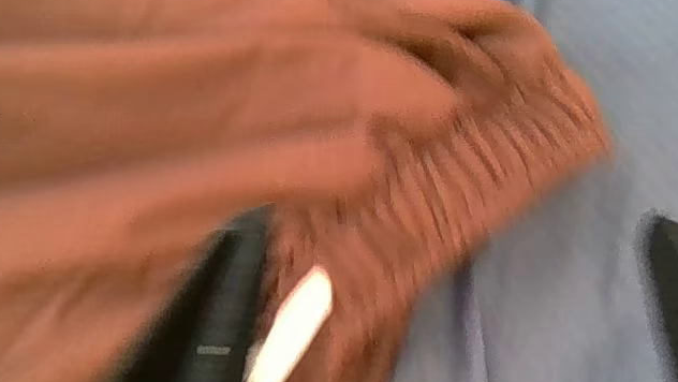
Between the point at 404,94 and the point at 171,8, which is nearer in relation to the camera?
the point at 404,94

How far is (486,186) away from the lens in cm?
22.0

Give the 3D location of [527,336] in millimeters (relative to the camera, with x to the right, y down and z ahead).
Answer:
(71, 54, 249)

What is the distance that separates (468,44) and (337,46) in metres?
0.05

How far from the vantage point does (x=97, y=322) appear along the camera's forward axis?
256 mm

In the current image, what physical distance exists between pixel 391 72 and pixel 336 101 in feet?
0.07

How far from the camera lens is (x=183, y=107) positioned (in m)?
0.27

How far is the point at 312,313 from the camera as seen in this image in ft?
0.72

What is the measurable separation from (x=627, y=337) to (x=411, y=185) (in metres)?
0.10

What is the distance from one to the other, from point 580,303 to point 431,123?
0.09 m

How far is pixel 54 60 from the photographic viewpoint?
279 mm

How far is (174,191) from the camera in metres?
0.24

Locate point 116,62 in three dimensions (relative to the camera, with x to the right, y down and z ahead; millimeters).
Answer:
(-82, -47, 272)

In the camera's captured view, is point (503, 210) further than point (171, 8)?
No

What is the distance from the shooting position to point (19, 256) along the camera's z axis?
10.10 inches

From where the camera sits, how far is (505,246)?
0.27m

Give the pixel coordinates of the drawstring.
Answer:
[284,348]
